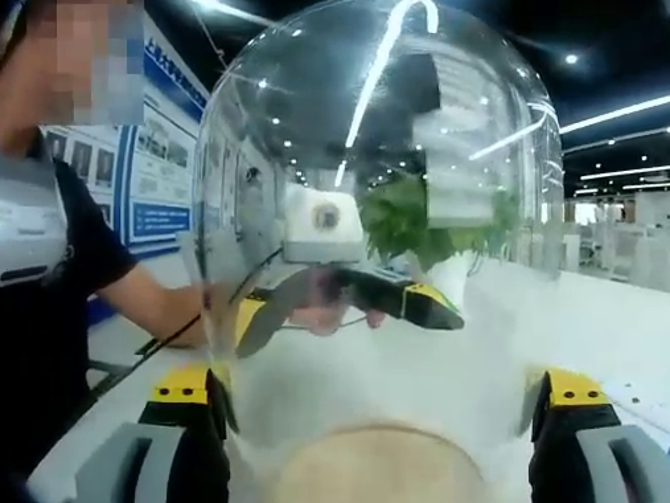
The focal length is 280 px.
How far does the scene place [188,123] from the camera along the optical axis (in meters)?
2.348

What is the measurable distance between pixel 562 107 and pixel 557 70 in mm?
764

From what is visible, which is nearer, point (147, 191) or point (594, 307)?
point (594, 307)

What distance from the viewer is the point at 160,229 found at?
2.068 metres

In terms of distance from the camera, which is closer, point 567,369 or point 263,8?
point 567,369

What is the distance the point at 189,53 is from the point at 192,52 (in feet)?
0.153

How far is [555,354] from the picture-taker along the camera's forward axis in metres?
0.295

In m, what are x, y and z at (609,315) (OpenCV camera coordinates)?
(0.564, 0.153, 0.357)

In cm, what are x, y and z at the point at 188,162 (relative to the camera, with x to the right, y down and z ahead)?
(-155.5, -88.0, 250.5)

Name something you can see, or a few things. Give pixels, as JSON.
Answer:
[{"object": "clear glass dome cover", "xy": [381, 228]}]

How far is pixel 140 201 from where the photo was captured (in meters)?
1.733

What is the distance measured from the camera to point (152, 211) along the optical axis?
192.1 cm

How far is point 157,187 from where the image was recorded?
6.471 feet

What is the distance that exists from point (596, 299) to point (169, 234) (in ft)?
9.283

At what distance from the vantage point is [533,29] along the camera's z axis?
1.406 meters

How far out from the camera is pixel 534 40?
1.526 meters

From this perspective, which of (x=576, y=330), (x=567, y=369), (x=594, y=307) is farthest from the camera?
(x=594, y=307)

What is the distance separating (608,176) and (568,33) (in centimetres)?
324.5
